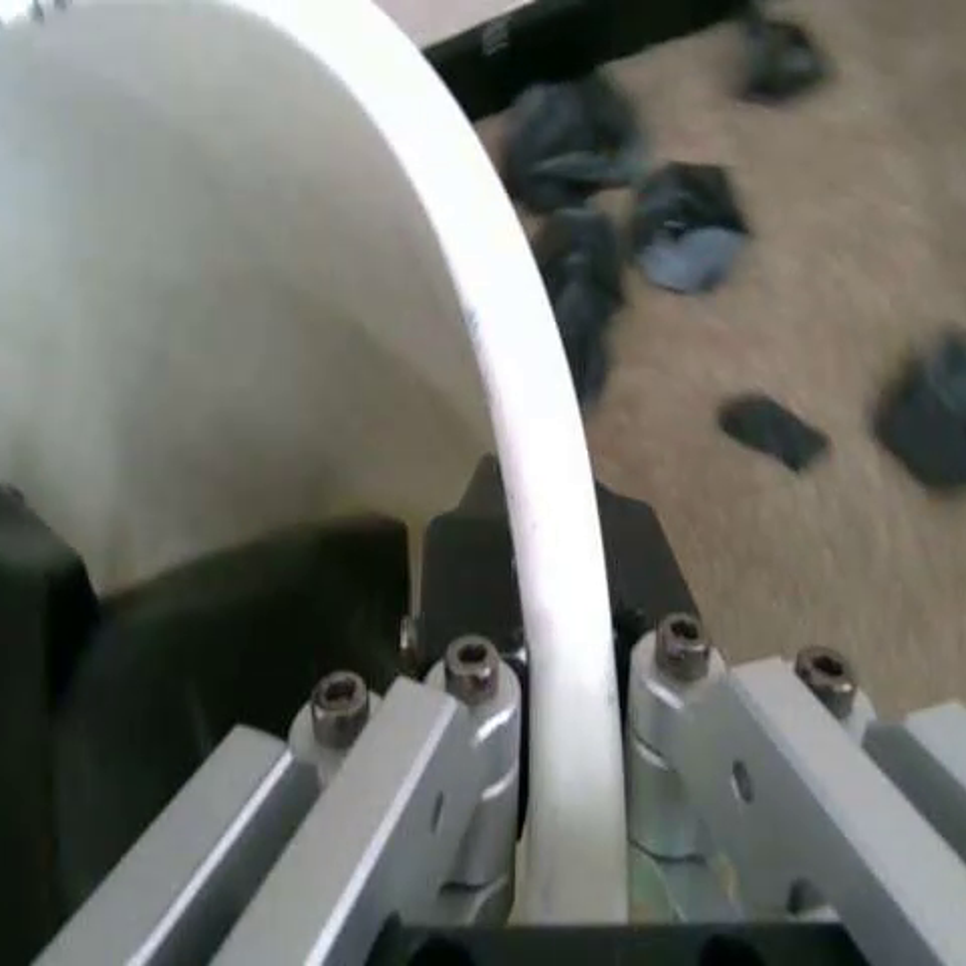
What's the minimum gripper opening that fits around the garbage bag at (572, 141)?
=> 8.2 cm
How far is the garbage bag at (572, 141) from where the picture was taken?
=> 40.3 cm
